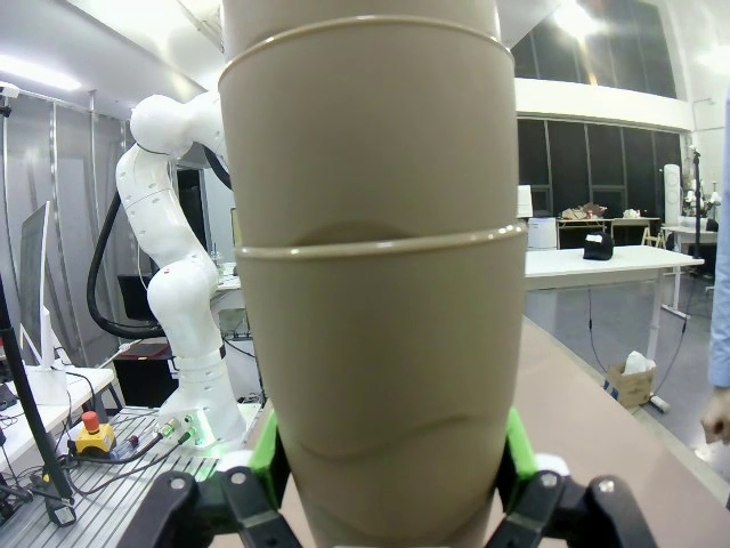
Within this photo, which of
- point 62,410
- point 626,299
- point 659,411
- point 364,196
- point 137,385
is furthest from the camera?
point 626,299

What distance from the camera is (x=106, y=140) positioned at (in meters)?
3.515

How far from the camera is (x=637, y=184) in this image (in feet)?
17.519

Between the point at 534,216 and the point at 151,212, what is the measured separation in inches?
228.90

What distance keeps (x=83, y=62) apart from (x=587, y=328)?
4.786m

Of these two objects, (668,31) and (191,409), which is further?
(668,31)

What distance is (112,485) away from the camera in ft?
2.101

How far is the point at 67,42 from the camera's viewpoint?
1891 mm

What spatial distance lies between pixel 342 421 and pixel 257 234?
0.158ft

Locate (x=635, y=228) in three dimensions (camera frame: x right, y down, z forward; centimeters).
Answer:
(441.7, -99.9, 549.9)

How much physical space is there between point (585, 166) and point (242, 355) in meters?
5.595

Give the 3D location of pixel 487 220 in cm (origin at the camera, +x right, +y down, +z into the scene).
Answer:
(2.7, -1.5, 8.4)

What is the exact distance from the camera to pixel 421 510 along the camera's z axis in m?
0.101

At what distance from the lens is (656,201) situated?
5372mm

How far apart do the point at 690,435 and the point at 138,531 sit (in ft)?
7.480

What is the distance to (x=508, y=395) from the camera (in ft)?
0.342

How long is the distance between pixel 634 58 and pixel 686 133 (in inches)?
63.31

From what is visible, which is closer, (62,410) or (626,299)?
(62,410)

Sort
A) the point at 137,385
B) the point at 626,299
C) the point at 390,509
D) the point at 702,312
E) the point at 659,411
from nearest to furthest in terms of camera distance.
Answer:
the point at 390,509
the point at 659,411
the point at 137,385
the point at 702,312
the point at 626,299

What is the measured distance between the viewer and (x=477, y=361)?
0.091 m

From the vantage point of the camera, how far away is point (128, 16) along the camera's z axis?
1849mm

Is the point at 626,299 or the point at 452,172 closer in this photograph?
the point at 452,172

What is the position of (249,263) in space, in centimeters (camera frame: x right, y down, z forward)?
(-2.6, -0.6, 9.2)
